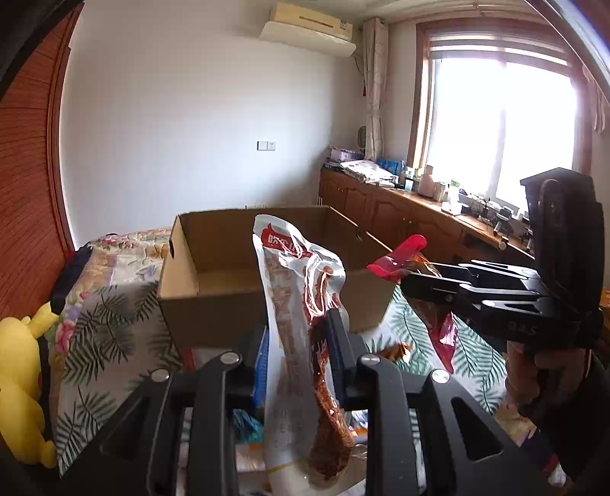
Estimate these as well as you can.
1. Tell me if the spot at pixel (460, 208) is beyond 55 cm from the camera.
yes
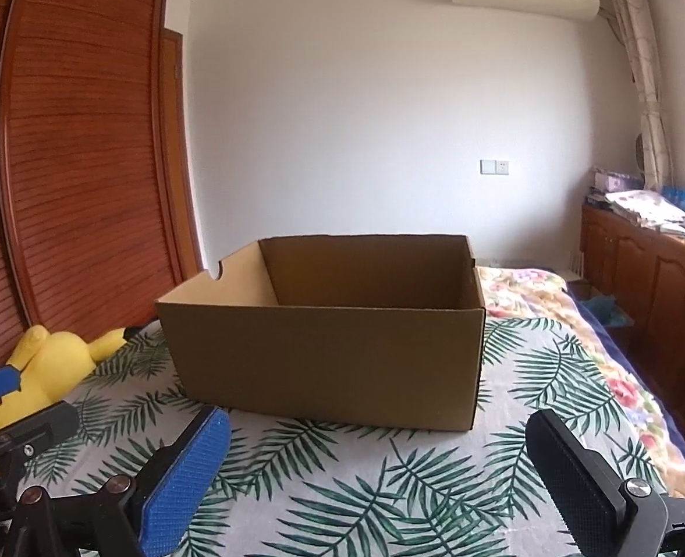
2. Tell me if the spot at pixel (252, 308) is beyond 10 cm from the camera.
yes
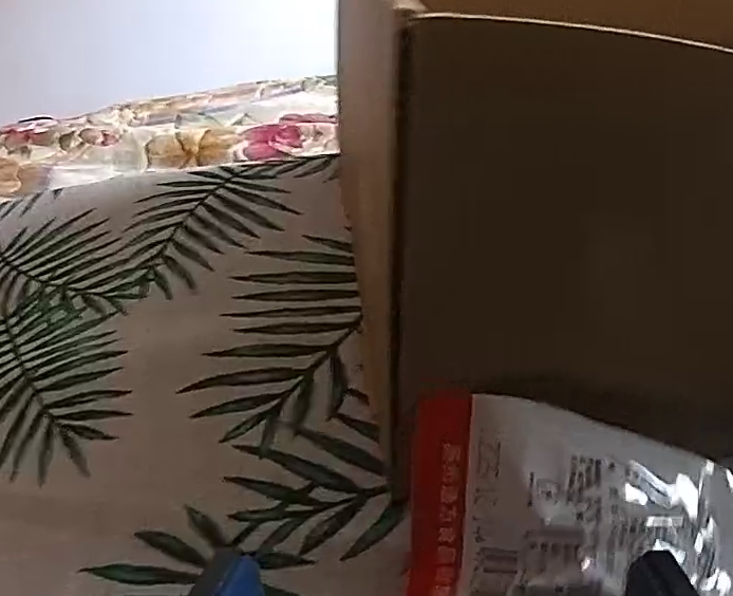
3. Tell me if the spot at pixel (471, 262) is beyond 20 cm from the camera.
no
